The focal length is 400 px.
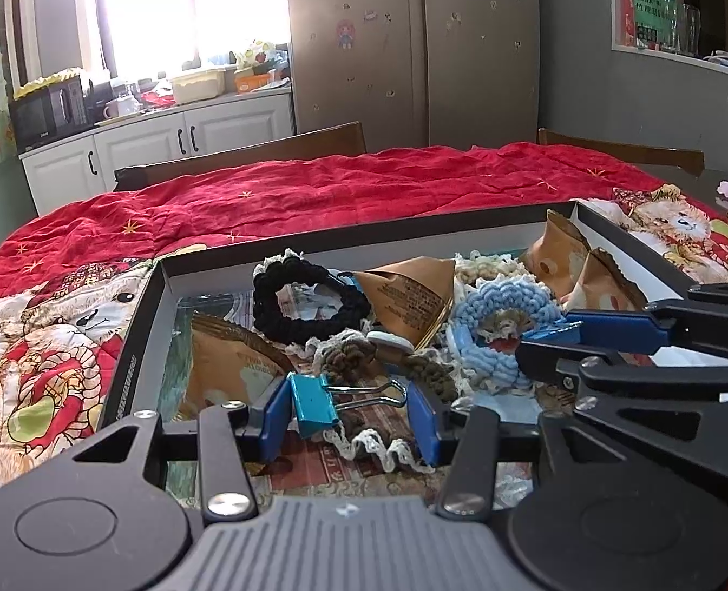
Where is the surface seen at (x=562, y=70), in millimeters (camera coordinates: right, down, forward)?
(748, -836, 1201)

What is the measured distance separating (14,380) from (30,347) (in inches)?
1.48

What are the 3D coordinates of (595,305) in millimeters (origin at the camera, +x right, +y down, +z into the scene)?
(119, 6, 184)

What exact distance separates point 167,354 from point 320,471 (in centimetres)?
11.4

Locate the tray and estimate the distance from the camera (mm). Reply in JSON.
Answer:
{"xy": [137, 347], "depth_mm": 178}

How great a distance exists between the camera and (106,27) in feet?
4.78

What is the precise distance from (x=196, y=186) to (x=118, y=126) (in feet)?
4.53

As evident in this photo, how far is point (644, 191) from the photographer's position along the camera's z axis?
41.8 cm

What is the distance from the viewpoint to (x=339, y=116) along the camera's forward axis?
1.25m

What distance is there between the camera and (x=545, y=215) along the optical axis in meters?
0.29

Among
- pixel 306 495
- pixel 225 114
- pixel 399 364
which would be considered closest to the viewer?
pixel 306 495

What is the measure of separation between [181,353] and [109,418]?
0.246 feet

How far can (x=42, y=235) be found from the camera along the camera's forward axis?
1.257 feet

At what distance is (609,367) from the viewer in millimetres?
115

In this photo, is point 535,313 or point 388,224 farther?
point 388,224

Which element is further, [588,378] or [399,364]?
[399,364]

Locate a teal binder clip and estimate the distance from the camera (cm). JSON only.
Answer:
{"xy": [313, 405], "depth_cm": 15.3}

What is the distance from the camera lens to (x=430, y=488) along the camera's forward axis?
0.14 m

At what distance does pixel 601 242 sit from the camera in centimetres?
27.1
